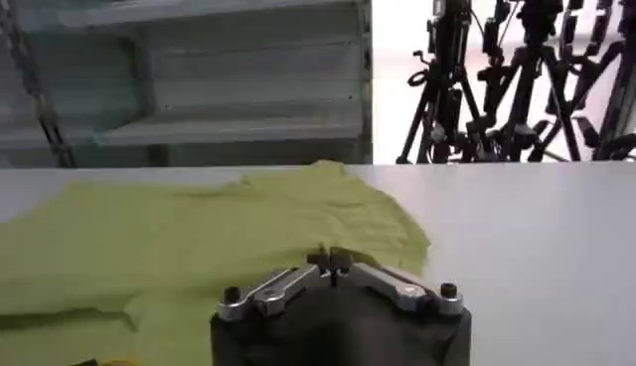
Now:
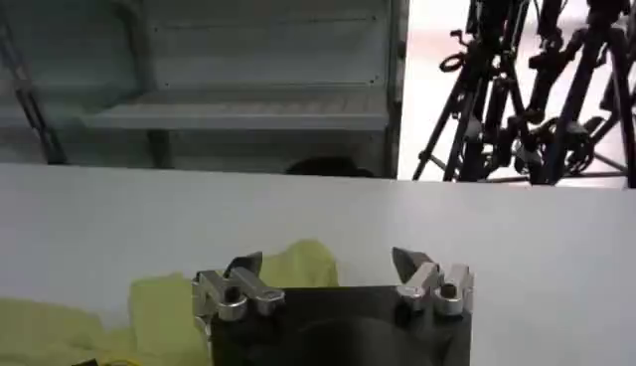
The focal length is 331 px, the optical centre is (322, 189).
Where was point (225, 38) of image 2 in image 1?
[218, 63]
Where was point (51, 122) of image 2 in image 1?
[68, 143]
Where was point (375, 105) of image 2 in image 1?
[352, 116]
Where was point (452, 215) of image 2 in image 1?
[392, 185]
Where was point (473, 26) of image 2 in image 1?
[431, 47]
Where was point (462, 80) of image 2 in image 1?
[427, 92]
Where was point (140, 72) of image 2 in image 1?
[143, 95]
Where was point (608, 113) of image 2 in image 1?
[553, 117]
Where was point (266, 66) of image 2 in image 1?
[256, 86]
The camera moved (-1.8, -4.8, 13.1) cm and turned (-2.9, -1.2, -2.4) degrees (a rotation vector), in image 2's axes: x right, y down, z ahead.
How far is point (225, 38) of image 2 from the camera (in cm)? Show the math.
Same point in image 1: (218, 63)
Lens distortion: small
Corrected for the turn = (218, 63) rotated by (2.9, 1.2, 2.4) degrees = (229, 40)
Disparity in x = 229 - 225 = 4 px, too small to triangulate
Depth by eye: about 116.2 cm
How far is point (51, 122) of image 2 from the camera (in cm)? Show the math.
Same point in image 1: (68, 143)
Lens distortion: small
Corrected for the turn = (68, 143) rotated by (2.9, 1.2, 2.4) degrees = (79, 116)
Disparity in x = 79 - 51 = 28 px
Pixels from centre = 79 - 322 = -243 px
Depth = (focal length * move right - pixels from centre * move ahead) / disparity = (331 * (-1.8) - (-243) * 13.1) / 28 = (-595.8 - (-3183.3)) / 28 = 2587.5 / 28 = 92.4 cm
